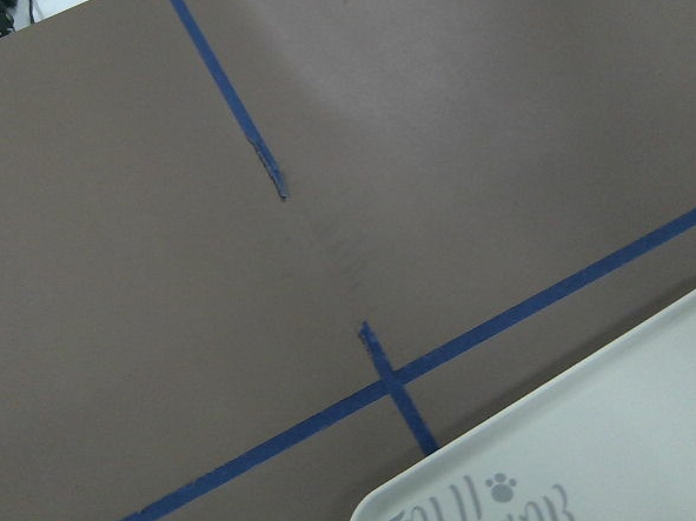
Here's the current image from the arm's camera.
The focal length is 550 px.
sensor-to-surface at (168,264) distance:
14.8 inches
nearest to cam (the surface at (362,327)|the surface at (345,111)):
The surface at (362,327)
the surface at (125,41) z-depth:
17.6 inches
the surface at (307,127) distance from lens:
16.1 inches
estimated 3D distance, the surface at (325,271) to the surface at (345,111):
5.0 inches
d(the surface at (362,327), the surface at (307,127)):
6.2 inches
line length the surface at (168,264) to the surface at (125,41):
8.0 inches
